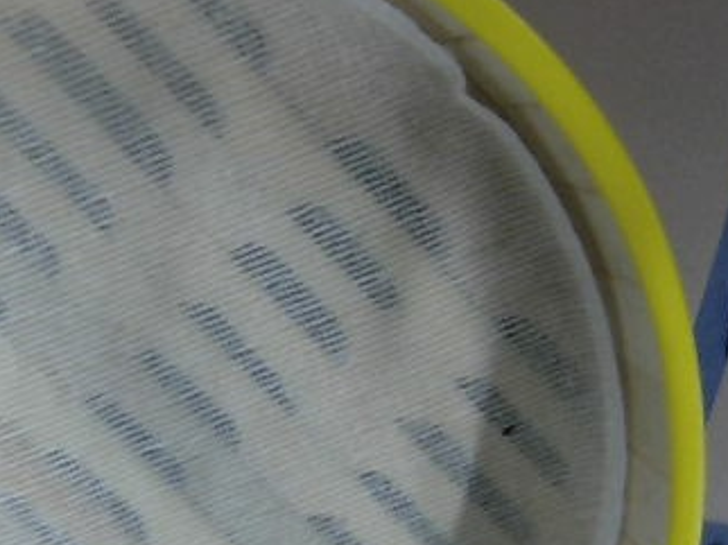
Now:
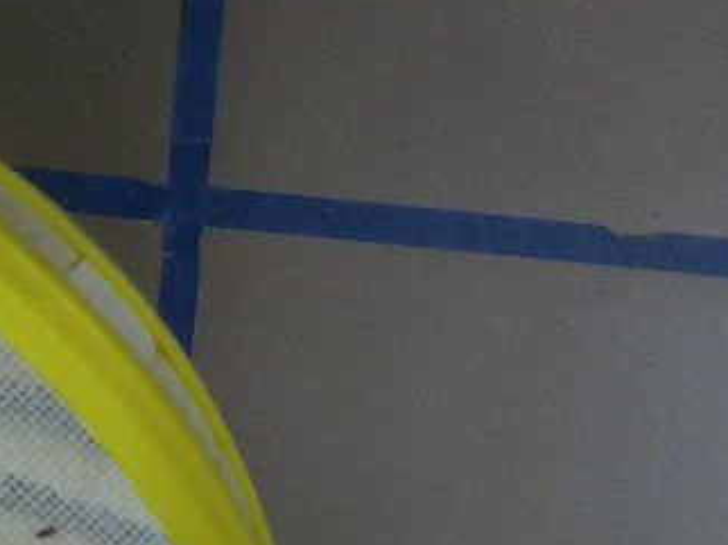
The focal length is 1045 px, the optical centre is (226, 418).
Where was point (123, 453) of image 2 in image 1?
moved
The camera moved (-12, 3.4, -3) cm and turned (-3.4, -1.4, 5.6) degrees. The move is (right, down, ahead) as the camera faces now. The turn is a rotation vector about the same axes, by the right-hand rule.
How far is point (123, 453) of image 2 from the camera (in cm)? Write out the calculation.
Same point in image 1: it moved, so can't triangulate
Depth by eye ≈ 11.2 cm
